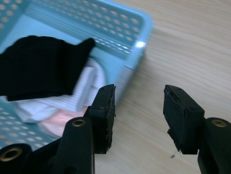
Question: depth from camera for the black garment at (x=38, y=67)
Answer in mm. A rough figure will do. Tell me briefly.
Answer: Close to 242 millimeters.

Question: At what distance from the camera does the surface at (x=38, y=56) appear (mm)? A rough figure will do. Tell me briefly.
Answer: Approximately 246 millimeters.

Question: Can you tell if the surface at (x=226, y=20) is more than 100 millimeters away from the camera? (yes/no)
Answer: yes

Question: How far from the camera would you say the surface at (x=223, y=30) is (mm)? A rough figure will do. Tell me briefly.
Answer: About 231 millimeters from the camera.

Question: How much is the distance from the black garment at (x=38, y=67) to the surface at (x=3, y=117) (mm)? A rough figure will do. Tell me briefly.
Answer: About 91 millimeters, straight-line.

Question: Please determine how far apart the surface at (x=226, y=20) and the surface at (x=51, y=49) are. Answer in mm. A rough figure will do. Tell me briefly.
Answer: Close to 276 millimeters.

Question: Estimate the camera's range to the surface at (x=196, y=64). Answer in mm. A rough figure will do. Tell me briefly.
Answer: Roughly 228 millimeters from the viewpoint.

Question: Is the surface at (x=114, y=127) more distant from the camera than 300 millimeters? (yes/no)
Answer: no

